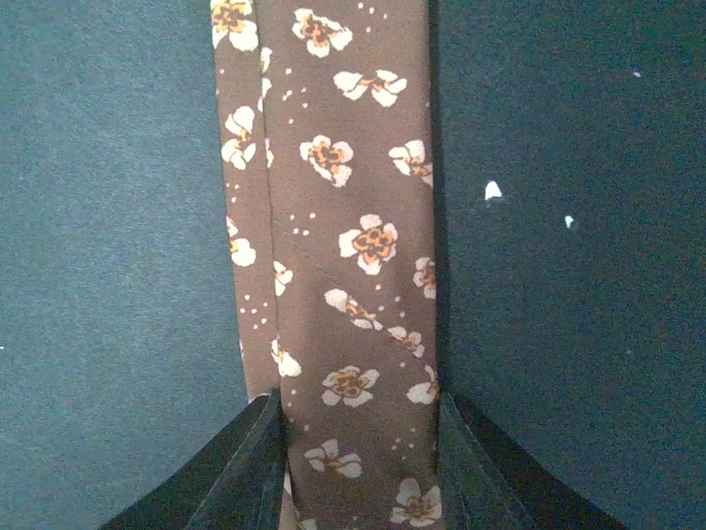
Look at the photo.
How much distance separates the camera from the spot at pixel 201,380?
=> 4 inches
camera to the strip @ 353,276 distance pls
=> 3 inches
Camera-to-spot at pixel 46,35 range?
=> 4 inches
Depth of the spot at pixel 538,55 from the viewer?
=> 3 inches
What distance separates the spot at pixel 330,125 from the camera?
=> 3 inches
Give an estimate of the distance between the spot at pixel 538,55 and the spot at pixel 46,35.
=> 4 inches
